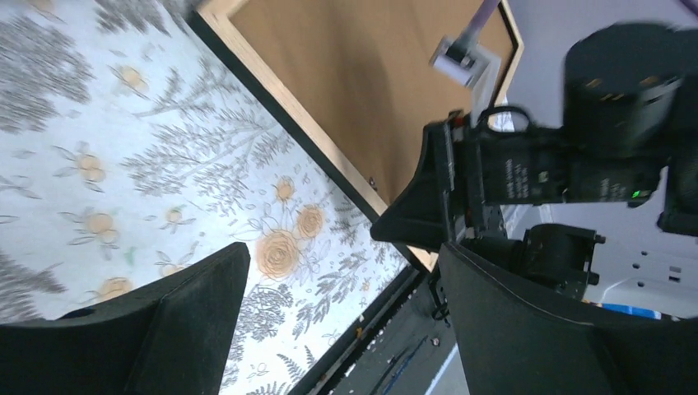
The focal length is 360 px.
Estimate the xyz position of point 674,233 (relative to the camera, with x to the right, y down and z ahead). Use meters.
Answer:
(0.204, 0.020, 0.221)

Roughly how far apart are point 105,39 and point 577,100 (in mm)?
279

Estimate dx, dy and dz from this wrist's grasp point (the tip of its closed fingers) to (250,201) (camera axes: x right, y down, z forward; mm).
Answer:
(-76, -19, 129)

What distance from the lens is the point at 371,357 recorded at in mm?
367

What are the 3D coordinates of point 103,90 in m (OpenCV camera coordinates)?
(-0.151, -0.067, 0.213)

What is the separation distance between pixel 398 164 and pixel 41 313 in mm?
312

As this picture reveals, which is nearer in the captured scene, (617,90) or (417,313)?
(617,90)

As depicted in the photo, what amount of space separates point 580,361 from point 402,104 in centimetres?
35.8

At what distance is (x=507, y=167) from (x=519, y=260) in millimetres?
210

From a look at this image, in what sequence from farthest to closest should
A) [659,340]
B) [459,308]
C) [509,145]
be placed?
[509,145], [459,308], [659,340]

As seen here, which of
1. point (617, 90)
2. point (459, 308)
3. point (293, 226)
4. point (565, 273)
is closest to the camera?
point (459, 308)

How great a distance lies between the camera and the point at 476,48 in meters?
0.255

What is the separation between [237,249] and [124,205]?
13.3 centimetres

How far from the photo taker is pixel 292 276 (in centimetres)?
30.4

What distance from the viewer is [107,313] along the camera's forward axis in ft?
0.230

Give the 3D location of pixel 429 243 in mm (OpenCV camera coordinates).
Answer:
(65, 35, 291)

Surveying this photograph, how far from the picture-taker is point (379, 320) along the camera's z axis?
0.380 m

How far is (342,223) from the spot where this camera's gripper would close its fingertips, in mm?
194

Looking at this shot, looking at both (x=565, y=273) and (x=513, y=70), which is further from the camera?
(x=513, y=70)

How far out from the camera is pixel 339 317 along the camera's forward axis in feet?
1.114

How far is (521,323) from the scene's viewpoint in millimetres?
80

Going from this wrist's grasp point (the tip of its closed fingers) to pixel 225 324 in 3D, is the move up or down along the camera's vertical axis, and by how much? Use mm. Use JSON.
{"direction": "down", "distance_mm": 23}

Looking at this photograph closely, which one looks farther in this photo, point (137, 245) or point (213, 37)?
point (213, 37)

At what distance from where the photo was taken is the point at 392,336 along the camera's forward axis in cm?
38.8

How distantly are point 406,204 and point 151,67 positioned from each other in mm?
208

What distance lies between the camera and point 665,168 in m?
0.220

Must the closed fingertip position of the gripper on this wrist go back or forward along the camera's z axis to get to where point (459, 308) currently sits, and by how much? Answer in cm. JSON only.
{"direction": "back", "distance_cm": 2.6}
